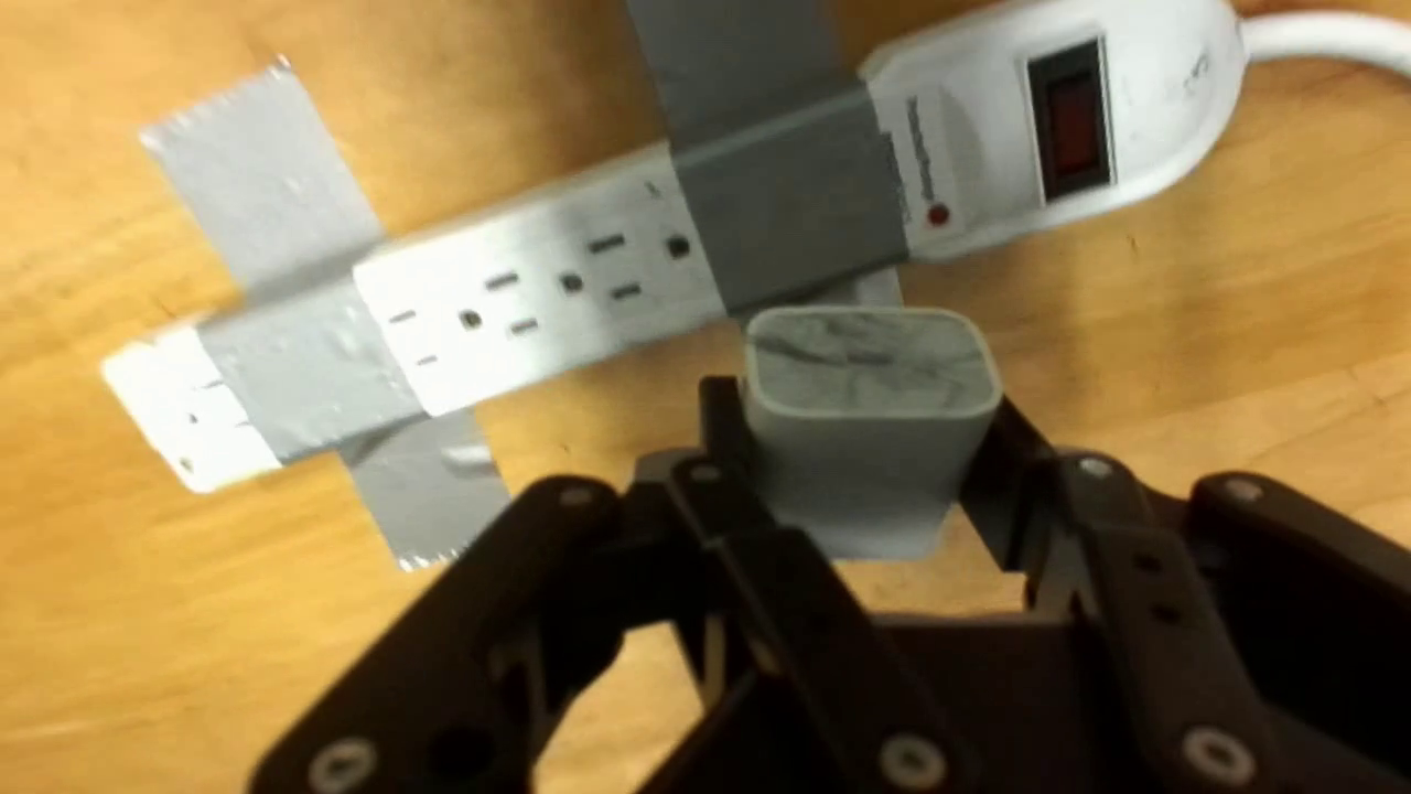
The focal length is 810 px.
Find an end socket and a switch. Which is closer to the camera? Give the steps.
End socket: at (216, 408), depth ≈ 22.1 cm
Switch: at (1069, 121), depth ≈ 17.2 cm
Comparison: 17.2 < 22.1
Answer: switch
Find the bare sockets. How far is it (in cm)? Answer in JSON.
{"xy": [546, 289], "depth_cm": 20.4}
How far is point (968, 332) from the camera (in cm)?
15.1
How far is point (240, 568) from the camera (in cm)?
28.0
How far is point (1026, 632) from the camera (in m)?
0.097
